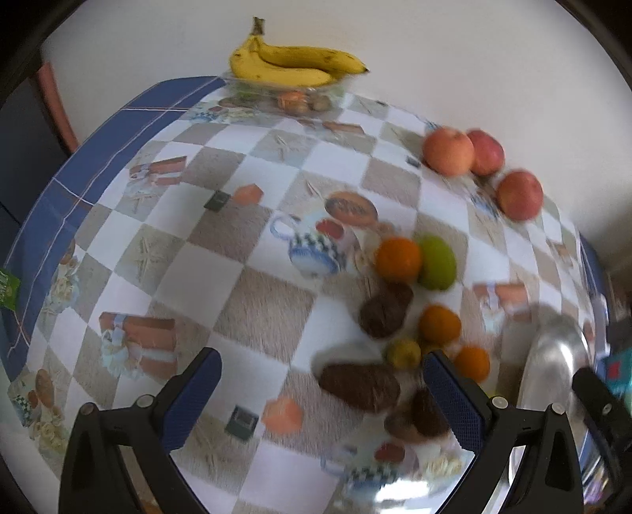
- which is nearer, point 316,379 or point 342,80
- Point 316,379.
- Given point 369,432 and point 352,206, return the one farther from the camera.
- Point 352,206.
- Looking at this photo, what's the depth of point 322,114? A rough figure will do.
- Approx. 305 millimeters.
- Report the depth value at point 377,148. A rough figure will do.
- Approx. 277 millimeters.
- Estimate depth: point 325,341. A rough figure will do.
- Approx. 182 millimeters.
